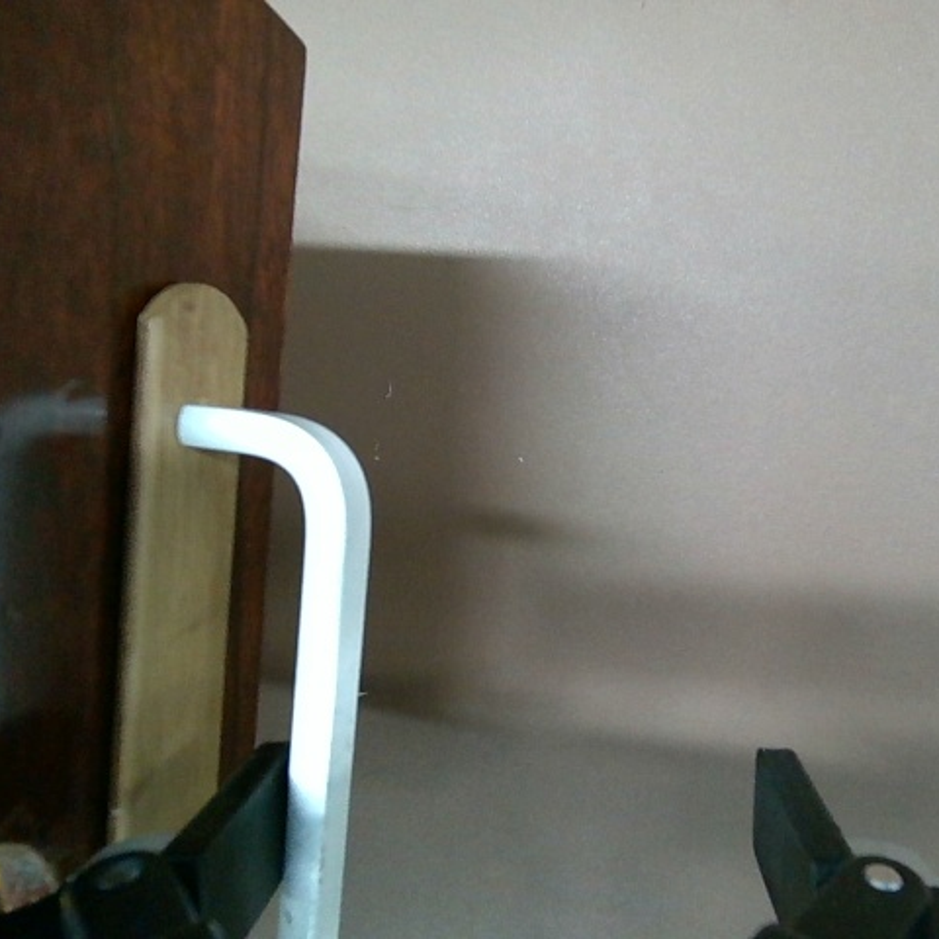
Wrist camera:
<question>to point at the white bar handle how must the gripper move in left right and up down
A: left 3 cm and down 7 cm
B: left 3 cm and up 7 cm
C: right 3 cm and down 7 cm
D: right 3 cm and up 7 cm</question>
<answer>B</answer>
